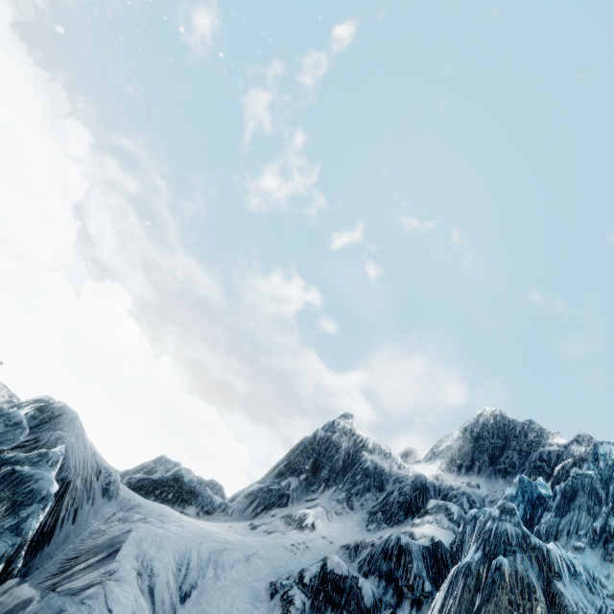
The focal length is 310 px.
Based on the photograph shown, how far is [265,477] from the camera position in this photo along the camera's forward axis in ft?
73.5

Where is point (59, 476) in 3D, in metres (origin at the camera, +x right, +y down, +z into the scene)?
(-5.53, 3.79, 6.88)

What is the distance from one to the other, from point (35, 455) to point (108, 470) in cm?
545

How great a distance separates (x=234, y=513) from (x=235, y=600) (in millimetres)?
10406

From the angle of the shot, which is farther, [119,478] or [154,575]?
[119,478]

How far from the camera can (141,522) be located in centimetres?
866

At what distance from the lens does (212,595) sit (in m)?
8.26

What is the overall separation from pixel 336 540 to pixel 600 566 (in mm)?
9759

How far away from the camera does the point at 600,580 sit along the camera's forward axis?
821 centimetres

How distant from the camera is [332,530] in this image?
15727mm

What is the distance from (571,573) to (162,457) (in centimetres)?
4735

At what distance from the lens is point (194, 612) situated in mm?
7289

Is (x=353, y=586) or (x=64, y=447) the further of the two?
(x=353, y=586)

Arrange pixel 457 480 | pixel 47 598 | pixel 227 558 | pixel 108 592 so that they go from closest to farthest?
pixel 47 598 < pixel 108 592 < pixel 227 558 < pixel 457 480

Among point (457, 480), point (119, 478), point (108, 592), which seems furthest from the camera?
point (457, 480)

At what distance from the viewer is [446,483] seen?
2239 centimetres

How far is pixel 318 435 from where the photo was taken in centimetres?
2436

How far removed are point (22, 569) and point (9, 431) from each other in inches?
114

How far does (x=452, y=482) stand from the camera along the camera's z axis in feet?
73.9

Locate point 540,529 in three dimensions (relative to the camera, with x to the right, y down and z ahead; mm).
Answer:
(8596, 8173, 11297)

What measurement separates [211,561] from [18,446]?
6.67 metres

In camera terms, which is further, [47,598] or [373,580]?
[373,580]

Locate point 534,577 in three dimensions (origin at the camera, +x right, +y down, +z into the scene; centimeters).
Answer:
(577, 683, 777)
